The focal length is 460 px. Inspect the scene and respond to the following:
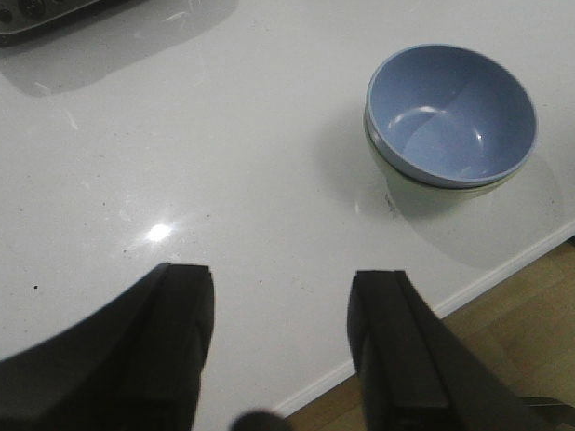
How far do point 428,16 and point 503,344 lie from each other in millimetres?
833

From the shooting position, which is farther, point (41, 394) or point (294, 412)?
point (294, 412)

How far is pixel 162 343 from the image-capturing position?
0.089 metres

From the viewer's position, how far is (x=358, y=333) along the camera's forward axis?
10.3 cm

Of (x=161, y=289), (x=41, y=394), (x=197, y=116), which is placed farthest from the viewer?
(x=197, y=116)

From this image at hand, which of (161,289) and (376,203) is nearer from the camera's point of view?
(161,289)

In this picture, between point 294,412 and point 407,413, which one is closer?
point 407,413

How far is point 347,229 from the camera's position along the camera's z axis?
1.289ft

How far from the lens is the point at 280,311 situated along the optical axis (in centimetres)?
36.6

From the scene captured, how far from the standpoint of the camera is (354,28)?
50.4cm

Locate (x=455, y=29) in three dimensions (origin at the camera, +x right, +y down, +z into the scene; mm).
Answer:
(183, -203, 492)

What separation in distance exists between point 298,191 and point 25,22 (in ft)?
1.195

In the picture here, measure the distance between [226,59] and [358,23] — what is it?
0.154m

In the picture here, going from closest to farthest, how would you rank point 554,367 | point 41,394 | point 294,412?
1. point 41,394
2. point 294,412
3. point 554,367

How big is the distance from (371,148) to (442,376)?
0.302 m

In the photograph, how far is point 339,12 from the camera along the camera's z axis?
1.701 feet

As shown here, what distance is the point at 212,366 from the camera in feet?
1.152

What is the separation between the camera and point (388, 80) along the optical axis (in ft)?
1.263

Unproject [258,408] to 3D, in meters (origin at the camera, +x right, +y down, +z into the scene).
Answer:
(-0.021, 0.138, 0.336)

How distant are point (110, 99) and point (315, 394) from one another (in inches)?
14.11

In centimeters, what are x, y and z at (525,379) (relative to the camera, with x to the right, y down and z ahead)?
(52.2, 35.9, 103.2)

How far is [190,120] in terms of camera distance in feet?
1.509

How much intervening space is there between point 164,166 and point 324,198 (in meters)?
0.157
